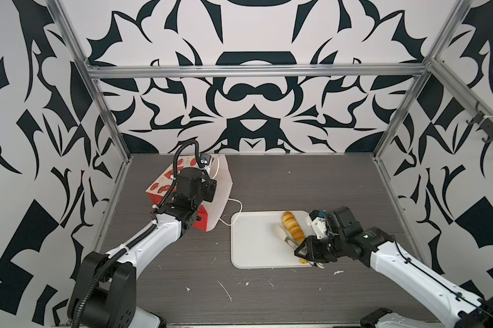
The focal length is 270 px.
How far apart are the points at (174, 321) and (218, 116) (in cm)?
78.0
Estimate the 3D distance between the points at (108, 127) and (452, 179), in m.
1.274
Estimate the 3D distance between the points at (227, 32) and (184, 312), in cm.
89.7
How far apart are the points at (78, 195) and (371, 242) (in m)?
0.933
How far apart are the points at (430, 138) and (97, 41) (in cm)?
119.4
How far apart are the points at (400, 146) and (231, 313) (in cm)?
94.5
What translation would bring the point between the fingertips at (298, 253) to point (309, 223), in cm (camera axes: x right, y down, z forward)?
2.7, -9.5, -2.8
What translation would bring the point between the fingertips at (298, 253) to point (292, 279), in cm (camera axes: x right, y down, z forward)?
-0.7, 10.4, 5.9
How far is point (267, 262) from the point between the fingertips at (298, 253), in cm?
13.0
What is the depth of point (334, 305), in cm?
82.0
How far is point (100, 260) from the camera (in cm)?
46.7
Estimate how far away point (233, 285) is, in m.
0.863
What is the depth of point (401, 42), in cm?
90.3
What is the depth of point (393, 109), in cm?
109.2
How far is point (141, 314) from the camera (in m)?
0.574
